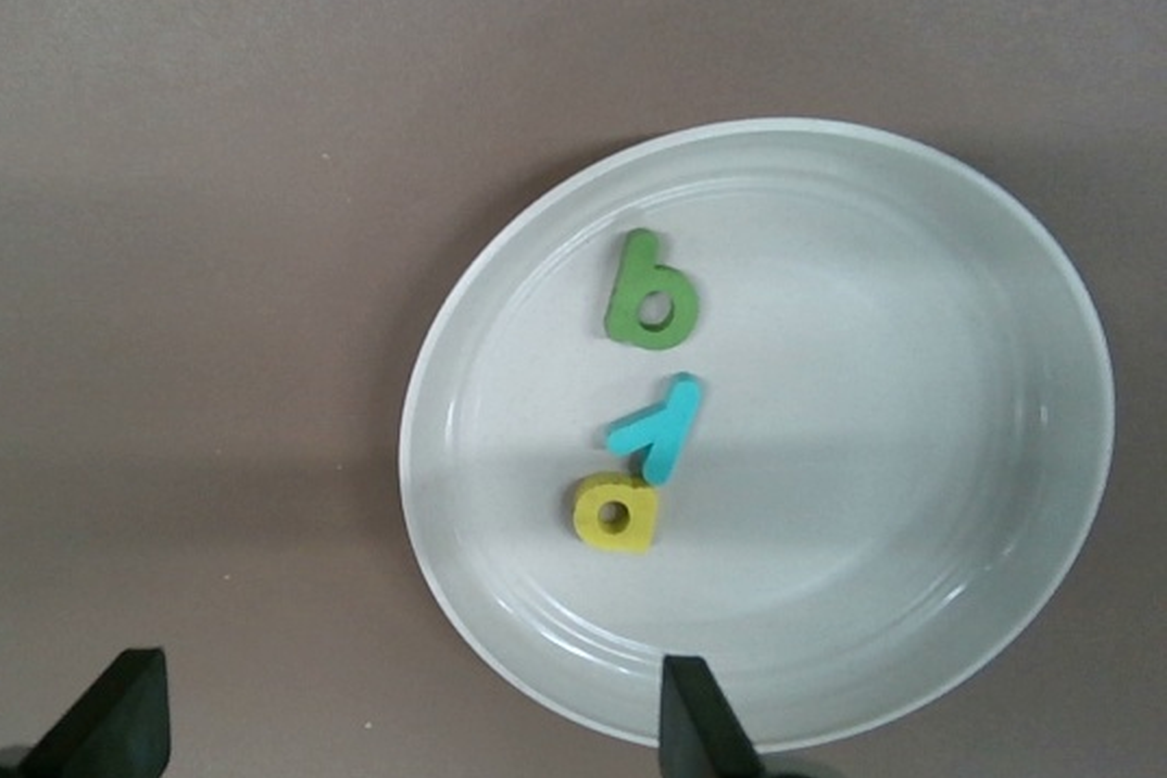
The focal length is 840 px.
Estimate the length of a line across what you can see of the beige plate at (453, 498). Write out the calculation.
True size ≈ 19.6 cm
Edge pixels: (400, 435), (1113, 435)
Size in the image = 1113 - 400 = 713 px
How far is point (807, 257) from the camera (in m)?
0.23
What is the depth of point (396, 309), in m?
0.26
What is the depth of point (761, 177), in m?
0.22
